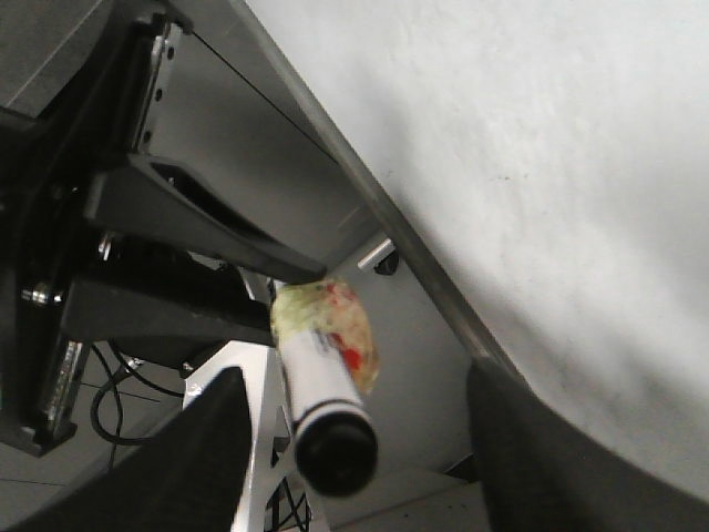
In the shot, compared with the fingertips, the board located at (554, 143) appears higher.
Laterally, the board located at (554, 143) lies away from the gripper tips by 66 millimeters right.
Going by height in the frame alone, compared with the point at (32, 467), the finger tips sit higher.
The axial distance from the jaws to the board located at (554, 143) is 85 millimeters.
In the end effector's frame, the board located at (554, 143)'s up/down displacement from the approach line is 41 millimeters up.
